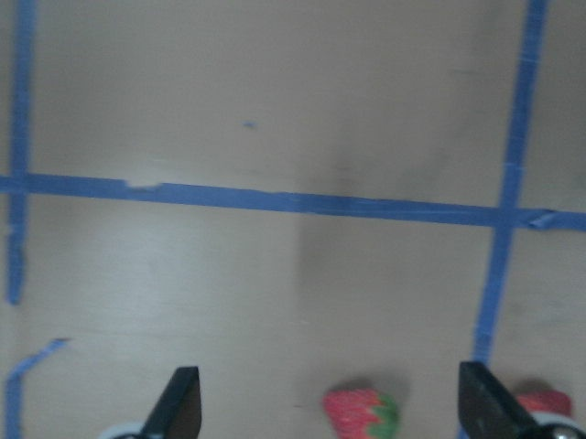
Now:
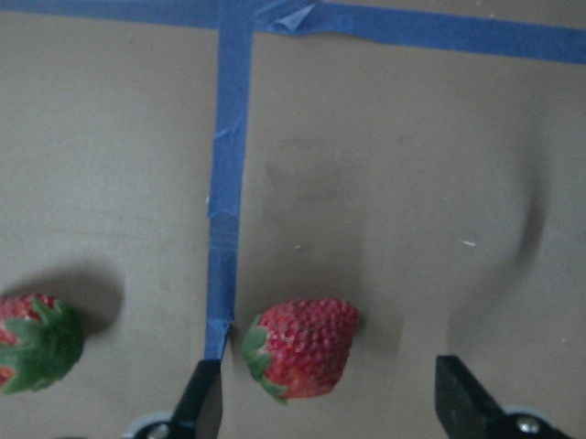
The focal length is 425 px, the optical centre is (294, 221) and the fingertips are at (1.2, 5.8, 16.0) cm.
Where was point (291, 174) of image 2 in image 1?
[530, 310]
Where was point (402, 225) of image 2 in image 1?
out of view
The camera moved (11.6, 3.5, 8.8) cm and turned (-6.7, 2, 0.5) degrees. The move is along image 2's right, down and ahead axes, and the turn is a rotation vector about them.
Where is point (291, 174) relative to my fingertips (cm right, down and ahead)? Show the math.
In image 1: (530, 310)
Lens distortion: small
Corrected for the turn = (530, 310) rotated by (6.7, -2, -0.5) degrees = (508, 256)
Parallax in x = 508 - 291 = 217 px
Pixels from centre = 508 - 294 = 214 px
Depth = (focal length × move right - pixels from centre × move ahead) / parallax = (425 × 11.6 - 214 × 8.8) / 217 = (4930 - 1883.2) / 217 = 3046.8 / 217 = 14.0 cm
Right of the camera = (x - centre x) × depth / focal length = (291 - 294) × 14.0 / 425 = -0.1 cm
Down from the camera = (y - centre y) × depth / focal length = (174 - 221) × 14.0 / 425 = -1.5 cm
Offset = (right, down, depth) - fingertips = (-0.1, -1.5, 14.0) - (1.2, 5.8, 16.0) = (-1.3, -7.3, -2.0) cm
Between the fingers? no
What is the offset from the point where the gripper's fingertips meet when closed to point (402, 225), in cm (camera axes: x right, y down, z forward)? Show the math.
In image 1: out of view, so can't triangulate
Depth by eye ≈ 14.7 cm
Right of the camera = (x - centre x) × depth / focal length = (402 - 294) × 14.7 / 425 = 3.7 cm
Down from the camera = (y - centre y) × depth / focal length = (225 - 221) × 14.7 / 425 = 0.1 cm
Offset = (right, down, depth) - fingertips = (3.7, 0.1, 14.7) - (1.2, 5.8, 16.0) = (2.5, -5.7, -1.3) cm
Between the fingers? no
